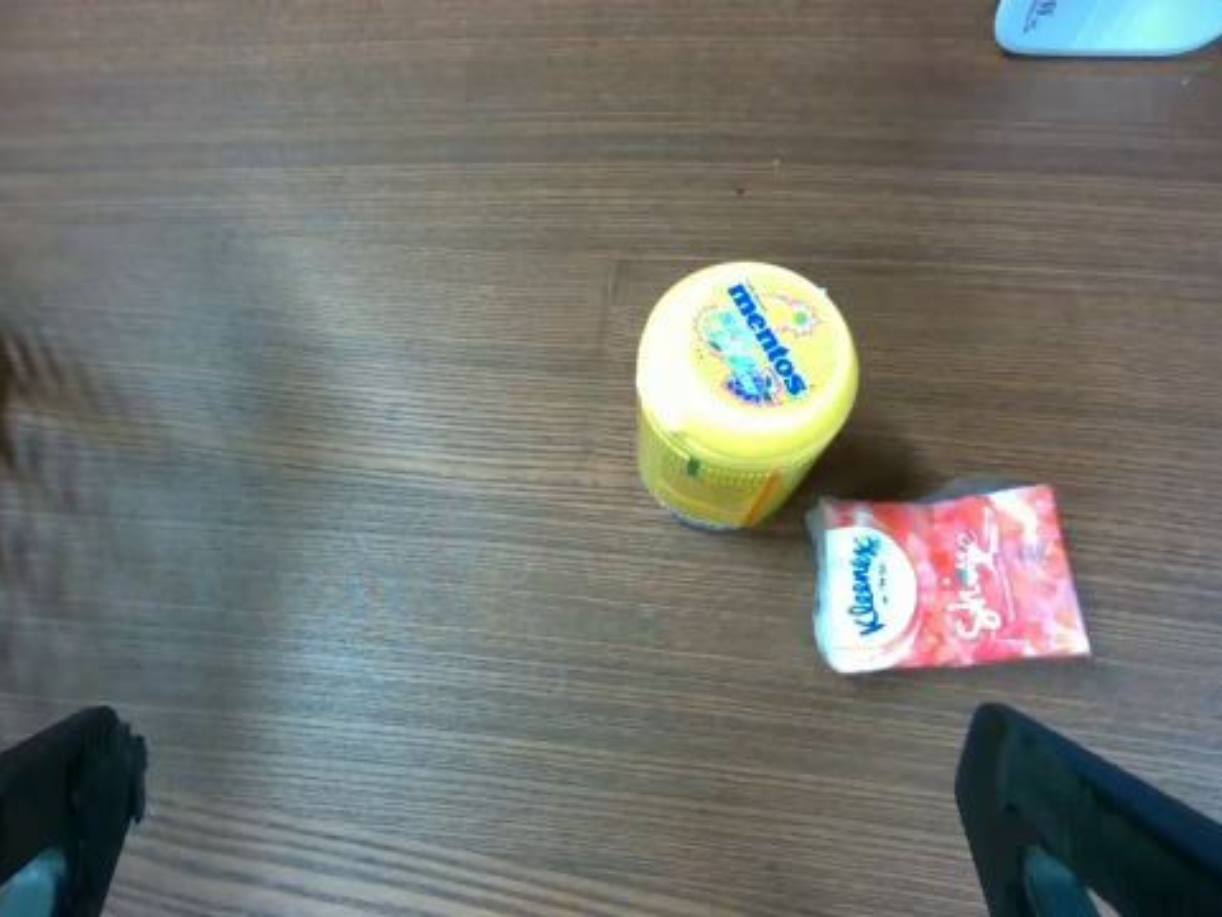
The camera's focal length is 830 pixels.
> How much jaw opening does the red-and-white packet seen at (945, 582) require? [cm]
About 4.9 centimeters
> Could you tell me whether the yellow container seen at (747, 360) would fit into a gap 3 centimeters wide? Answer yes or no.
No
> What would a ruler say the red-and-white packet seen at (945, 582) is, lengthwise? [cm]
About 7.2 centimeters
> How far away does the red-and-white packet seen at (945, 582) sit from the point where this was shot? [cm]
About 24.5 centimeters
